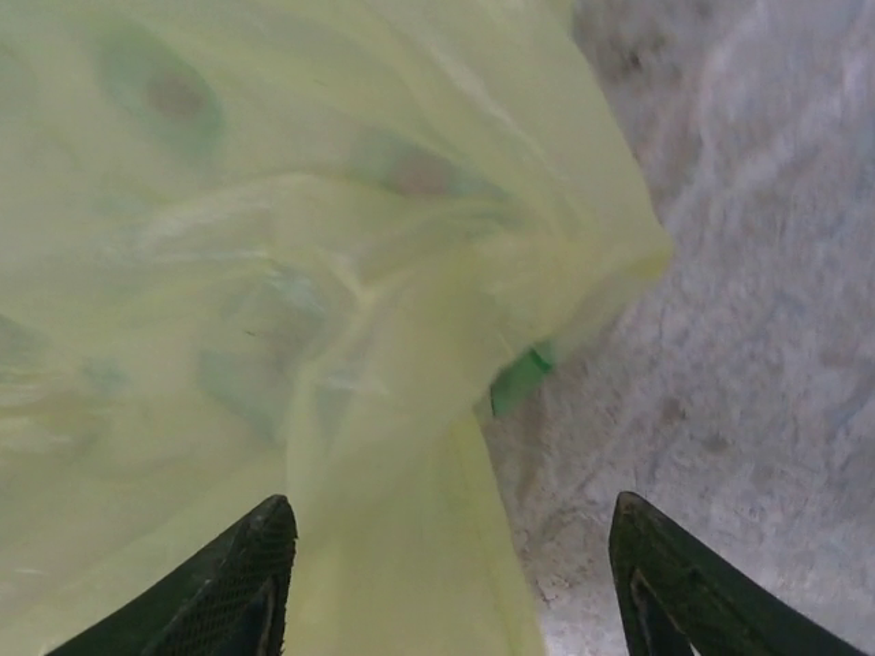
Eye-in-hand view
the thin translucent pale-yellow plastic bag at pixel (293, 219) left-right offset from the gripper axis: 2.2 inches left
the thin translucent pale-yellow plastic bag at pixel (293, 219) forward distance from tips along the gripper's pointing direction: 4.5 inches
Image up/down needed from the gripper's centerline for the thin translucent pale-yellow plastic bag at pixel (293, 219): up
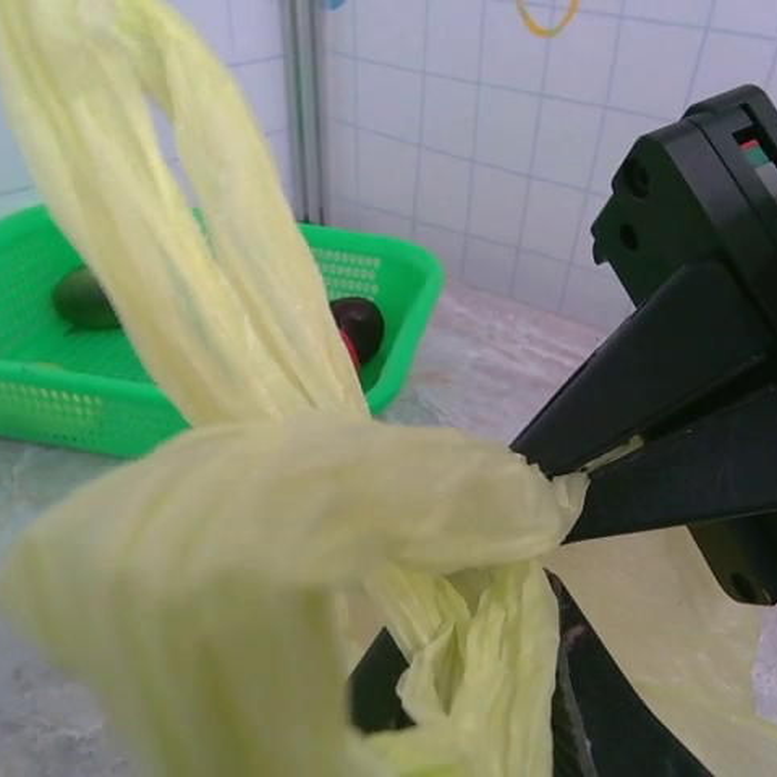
the green basket at pixel (41, 381) left-right offset from the gripper axis: 10.3 inches left
the green basket at pixel (41, 381) forward distance from tips along the gripper's pointing direction: 10.4 inches
